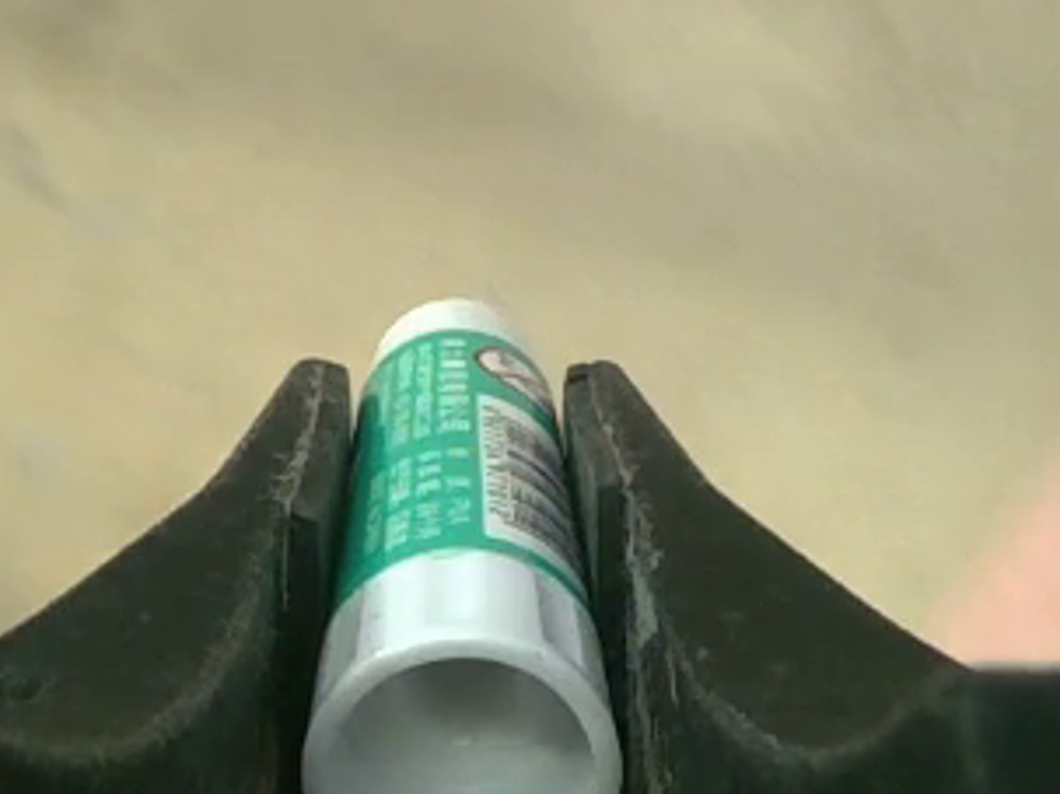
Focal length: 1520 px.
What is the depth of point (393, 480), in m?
0.12
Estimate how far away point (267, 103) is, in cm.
43.1
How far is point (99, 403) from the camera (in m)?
0.43
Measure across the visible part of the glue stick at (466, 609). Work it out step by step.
Physical span ≈ 1.8 cm
Endpoints: (338, 588), (593, 630)
Span in the image = sqrt((593 - 338)^2 + (630 - 588)^2) = 258 px
